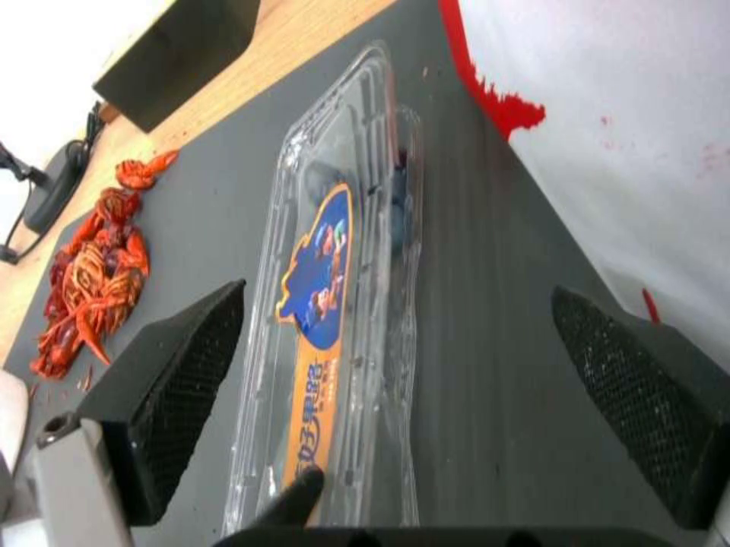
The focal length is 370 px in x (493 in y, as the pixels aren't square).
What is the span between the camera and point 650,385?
80 millimetres

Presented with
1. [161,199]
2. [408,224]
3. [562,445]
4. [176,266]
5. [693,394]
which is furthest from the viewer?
[161,199]

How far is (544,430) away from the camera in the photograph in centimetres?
15.7

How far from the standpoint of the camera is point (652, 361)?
3.11 inches

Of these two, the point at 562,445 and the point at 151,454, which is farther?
the point at 562,445

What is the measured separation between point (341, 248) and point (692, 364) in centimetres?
14.9

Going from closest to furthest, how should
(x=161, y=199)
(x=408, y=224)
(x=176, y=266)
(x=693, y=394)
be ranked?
(x=693, y=394) < (x=408, y=224) < (x=176, y=266) < (x=161, y=199)

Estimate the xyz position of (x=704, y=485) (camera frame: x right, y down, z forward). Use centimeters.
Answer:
(6.4, 3.0, 6.9)

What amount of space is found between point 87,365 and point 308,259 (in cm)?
34.3

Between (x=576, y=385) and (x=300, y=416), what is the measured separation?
126 millimetres

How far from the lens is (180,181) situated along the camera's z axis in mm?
445

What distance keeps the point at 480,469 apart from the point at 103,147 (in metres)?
0.78

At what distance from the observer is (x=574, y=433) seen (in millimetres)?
151

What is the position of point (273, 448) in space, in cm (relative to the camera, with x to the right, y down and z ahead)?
(-5.7, 8.0, 22.5)

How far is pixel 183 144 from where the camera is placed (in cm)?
48.4

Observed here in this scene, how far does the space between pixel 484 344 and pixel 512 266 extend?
0.03 metres

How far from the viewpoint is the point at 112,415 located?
0.07 metres

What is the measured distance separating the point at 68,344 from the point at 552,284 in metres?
0.48

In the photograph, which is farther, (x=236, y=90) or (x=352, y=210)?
(x=236, y=90)

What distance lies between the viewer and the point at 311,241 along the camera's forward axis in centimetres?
21.9

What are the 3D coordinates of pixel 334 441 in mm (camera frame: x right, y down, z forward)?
(-14, 57, 167)

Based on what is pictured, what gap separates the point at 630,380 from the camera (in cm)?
8.6

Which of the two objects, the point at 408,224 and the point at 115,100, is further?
the point at 115,100
